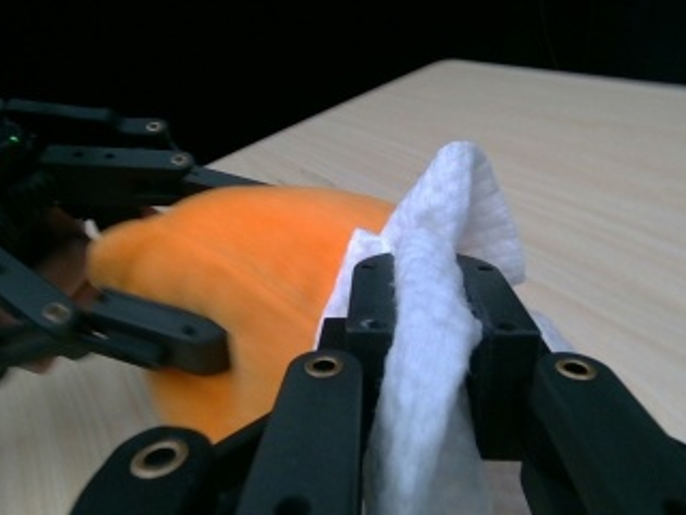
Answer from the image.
[request] What distance is there between the white wipe seen at (446,226) and pixel (118,305) (cm)? Use a full sentence.
[reply] The segment joining the white wipe seen at (446,226) and pixel (118,305) has a length of 9.3 centimeters.
[request] What distance separates pixel (118,305) from the camera (cm)? Use a full sentence.
[reply] From the viewpoint of this photo, pixel (118,305) is 13.3 centimeters away.
[request] please estimate depth for the white wipe seen at (446,226)
Answer in cm. Use a full sentence.
[reply] The white wipe seen at (446,226) sits 9.8 centimeters from the camera.
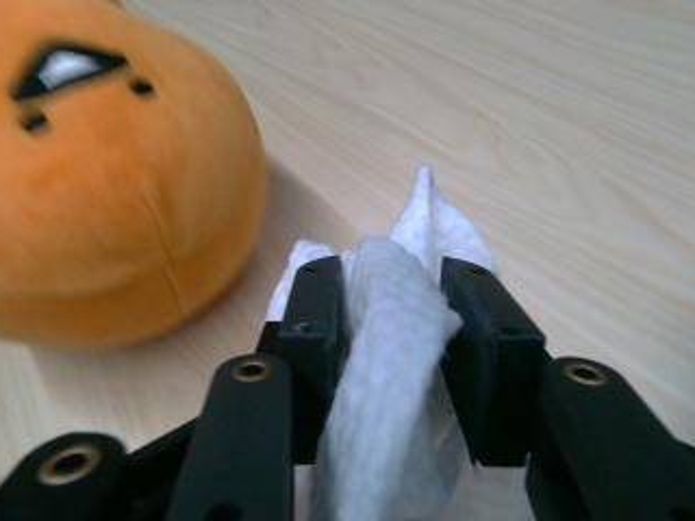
[request] What distance is there between pixel (320,372) and the crumpled white wipe seen at (387,326) (cm)? Use a full sentence.
[reply] The segment joining pixel (320,372) and the crumpled white wipe seen at (387,326) has a length of 1.4 centimeters.
[request] What distance separates the crumpled white wipe seen at (387,326) from the camera (cm)? Use a full sentence.
[reply] From the viewpoint of this photo, the crumpled white wipe seen at (387,326) is 7.9 centimeters away.
[request] please estimate depth for pixel (589,341)
Answer in cm. Use a full sentence.
[reply] Pixel (589,341) sits 15.5 centimeters from the camera.
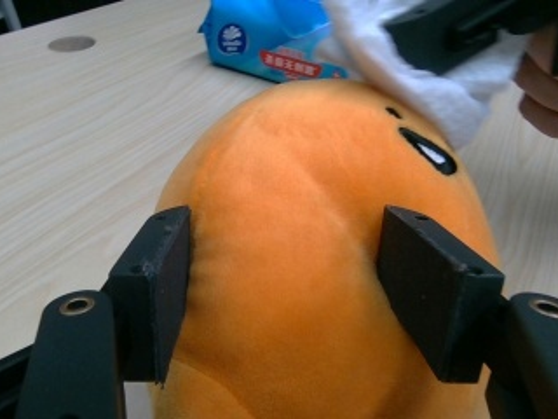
[request] What distance is there between the wipe seen at (442,96) and the plush seen at (311,217) (cm)? Use a full sentence.
[reply] The segment joining the wipe seen at (442,96) and the plush seen at (311,217) has a length of 6.9 centimeters.
[request] What distance separates the plush seen at (311,217) from the camera (cm)? Use a full sentence.
[reply] From the viewpoint of this photo, the plush seen at (311,217) is 9.2 centimeters away.
[request] please estimate depth for the wipe seen at (442,96)
Answer in cm. Use a full sentence.
[reply] The wipe seen at (442,96) sits 12.7 centimeters from the camera.
